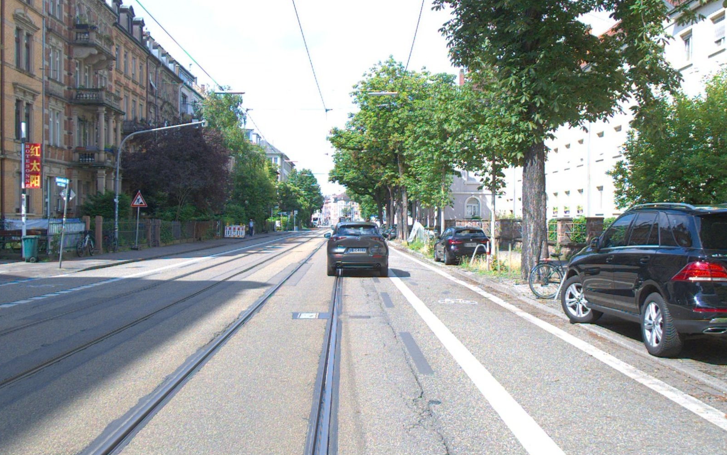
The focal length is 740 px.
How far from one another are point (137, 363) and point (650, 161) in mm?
21473

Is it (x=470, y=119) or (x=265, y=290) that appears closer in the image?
(x=265, y=290)

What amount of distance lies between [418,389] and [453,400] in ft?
1.43

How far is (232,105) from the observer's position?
7288cm

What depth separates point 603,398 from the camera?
21.6ft

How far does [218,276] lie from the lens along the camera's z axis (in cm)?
2052

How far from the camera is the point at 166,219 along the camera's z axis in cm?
4976

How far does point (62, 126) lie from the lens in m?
44.8

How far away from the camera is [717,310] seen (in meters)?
8.01

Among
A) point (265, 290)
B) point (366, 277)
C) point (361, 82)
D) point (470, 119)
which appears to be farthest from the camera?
point (361, 82)

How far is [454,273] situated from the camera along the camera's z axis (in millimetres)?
22813

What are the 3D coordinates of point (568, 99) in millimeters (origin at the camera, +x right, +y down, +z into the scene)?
(4699, -2787, 16863)

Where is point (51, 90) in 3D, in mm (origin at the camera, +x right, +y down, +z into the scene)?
(-18298, -7660, 43077)

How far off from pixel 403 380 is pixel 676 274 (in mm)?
3597

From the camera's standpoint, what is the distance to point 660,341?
8.91m

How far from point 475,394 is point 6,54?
3715 cm

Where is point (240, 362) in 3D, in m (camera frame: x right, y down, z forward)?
(-1.32, 1.38, 7.88)

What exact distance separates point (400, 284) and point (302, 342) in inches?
355

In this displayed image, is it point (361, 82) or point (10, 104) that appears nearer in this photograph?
point (10, 104)

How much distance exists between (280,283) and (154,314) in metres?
6.63

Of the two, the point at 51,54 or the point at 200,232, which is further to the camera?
the point at 200,232

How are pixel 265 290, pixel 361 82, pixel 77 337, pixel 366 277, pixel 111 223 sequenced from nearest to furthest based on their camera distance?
pixel 77 337
pixel 265 290
pixel 366 277
pixel 111 223
pixel 361 82

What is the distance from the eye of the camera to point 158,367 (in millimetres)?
7686
